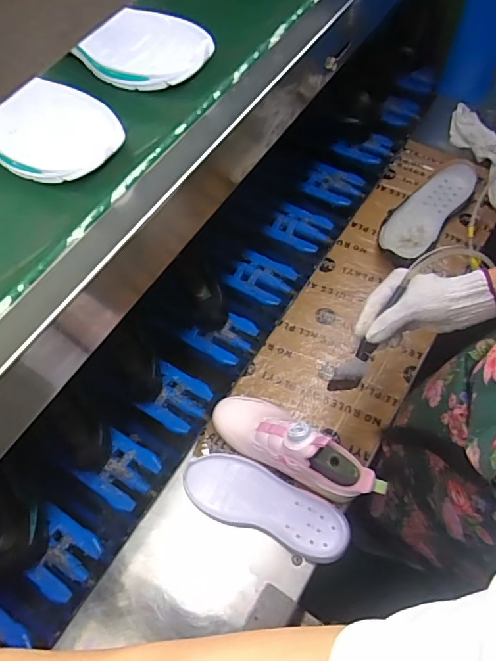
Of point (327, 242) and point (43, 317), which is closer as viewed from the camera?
point (43, 317)

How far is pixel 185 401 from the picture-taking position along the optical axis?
2.516 ft

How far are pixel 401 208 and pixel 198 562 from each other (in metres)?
0.68

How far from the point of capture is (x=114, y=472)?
2.372ft

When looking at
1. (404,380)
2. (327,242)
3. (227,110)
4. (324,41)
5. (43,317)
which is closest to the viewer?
(43,317)

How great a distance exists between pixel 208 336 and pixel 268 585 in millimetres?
397

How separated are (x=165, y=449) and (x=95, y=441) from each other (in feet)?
0.84

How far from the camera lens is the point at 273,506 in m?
0.64

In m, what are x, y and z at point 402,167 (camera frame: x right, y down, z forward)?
(0.306, -0.323, 0.925)

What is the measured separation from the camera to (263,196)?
3.185 ft

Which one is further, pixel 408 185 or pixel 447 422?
pixel 408 185

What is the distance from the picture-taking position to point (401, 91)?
106.8 cm

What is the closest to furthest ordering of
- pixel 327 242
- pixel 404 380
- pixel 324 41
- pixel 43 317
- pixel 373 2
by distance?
1. pixel 43 317
2. pixel 324 41
3. pixel 373 2
4. pixel 404 380
5. pixel 327 242

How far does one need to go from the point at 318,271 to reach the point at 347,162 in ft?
1.04

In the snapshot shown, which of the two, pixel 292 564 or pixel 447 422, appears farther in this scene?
pixel 292 564

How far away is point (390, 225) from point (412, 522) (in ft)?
1.61

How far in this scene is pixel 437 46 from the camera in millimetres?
1025

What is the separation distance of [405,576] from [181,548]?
33.6cm

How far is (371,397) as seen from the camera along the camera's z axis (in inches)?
28.41

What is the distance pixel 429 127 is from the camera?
3.228 feet

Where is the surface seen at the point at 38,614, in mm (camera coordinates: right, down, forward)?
(-357, 484, 799)

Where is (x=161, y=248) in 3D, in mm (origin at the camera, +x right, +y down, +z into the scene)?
(-141, -134, 762)

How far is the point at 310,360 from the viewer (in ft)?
2.48
